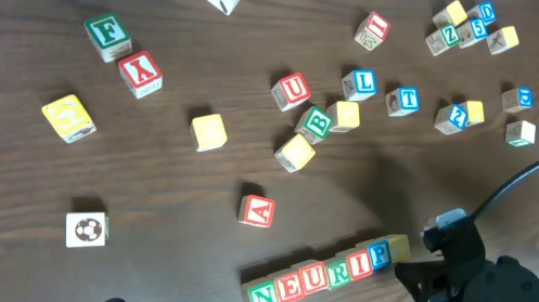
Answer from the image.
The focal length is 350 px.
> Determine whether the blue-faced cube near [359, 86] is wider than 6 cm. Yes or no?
No.
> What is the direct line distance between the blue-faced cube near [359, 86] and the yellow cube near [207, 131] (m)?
Roughly 0.197 m.
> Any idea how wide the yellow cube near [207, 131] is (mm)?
Close to 32 mm.
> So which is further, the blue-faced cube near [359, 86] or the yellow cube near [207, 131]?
The blue-faced cube is the more distant one.
